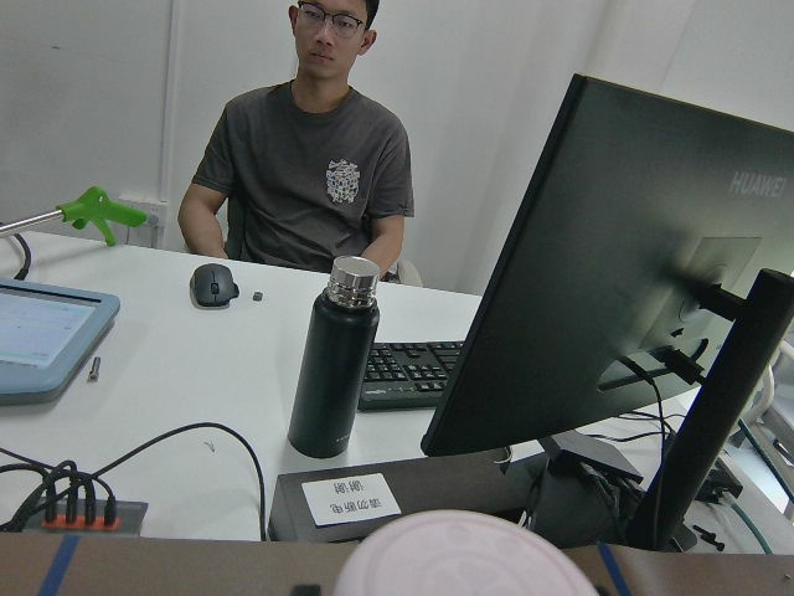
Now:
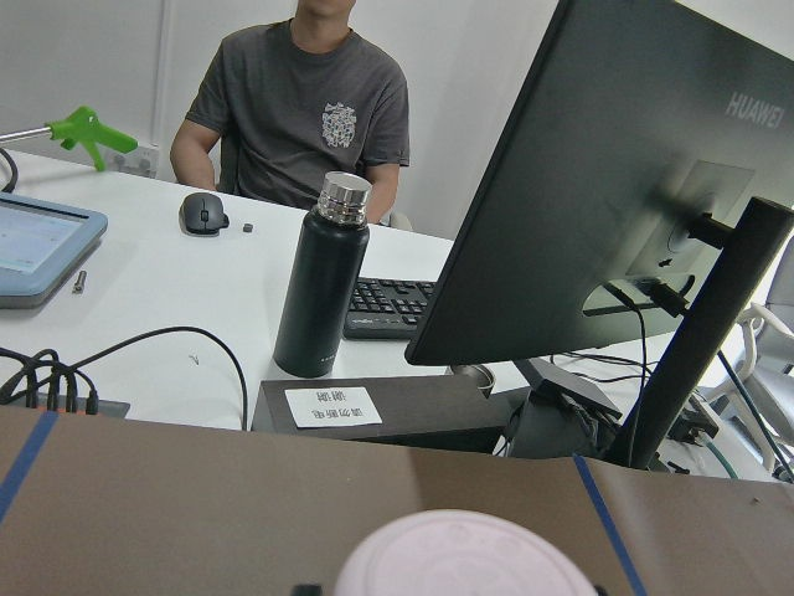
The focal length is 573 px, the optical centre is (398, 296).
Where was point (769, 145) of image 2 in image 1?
[774, 213]
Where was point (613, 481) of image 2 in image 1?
[639, 567]
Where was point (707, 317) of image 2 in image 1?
[724, 392]
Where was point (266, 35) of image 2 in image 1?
[268, 97]
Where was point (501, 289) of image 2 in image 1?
[515, 378]
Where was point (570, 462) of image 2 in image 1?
[594, 550]
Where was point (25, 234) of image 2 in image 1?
[40, 323]
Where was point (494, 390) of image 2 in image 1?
[512, 461]
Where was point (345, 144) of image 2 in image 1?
[350, 199]
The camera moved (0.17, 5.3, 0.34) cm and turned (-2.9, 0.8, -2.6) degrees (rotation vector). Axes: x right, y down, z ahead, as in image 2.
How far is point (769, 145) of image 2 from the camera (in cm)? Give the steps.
In image 1: (774, 213)
Lens distortion: small
Without the rotation = (774, 213) rotated by (2.9, -0.8, 2.6) degrees = (770, 201)
Shift in y = 201 − 145 = 56 px
Pixels from centre = 201 − 296 = -95 px
Depth = (focal length × move down − pixels from centre × move ahead) ÷ shift = (573 × 5.3 − (-95) × 0.34) ÷ 56 = (3036.9 − (-32.3)) ÷ 56 = 3069.2 ÷ 56 = 54.8 cm
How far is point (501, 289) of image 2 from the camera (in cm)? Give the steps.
In image 1: (515, 378)
Lens distortion: small
Without the rotation = (515, 378) rotated by (2.9, -0.8, 2.6) degrees = (503, 353)
Shift in y = 353 − 289 = 64 px
Pixels from centre = 353 − 296 = 57 px
Depth = (focal length × move down − pixels from centre × move ahead) ÷ shift = (573 × 5.3 − 57 × 0.34) ÷ 64 = (3036.9 − 19.38) ÷ 64 = 3017.52 ÷ 64 = 47.1 cm
